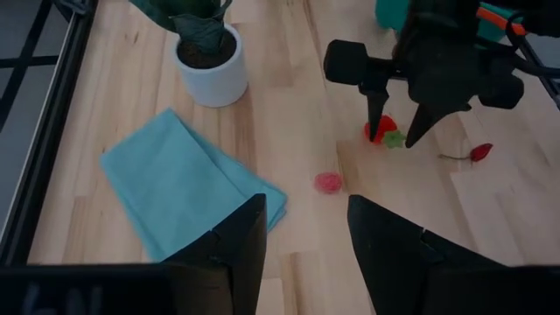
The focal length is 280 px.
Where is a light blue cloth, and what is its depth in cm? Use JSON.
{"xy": [181, 185], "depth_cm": 35.4}
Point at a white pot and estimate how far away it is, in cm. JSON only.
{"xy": [216, 84], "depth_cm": 37.8}
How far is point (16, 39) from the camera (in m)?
1.718
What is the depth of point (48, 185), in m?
0.369
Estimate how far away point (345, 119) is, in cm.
41.0
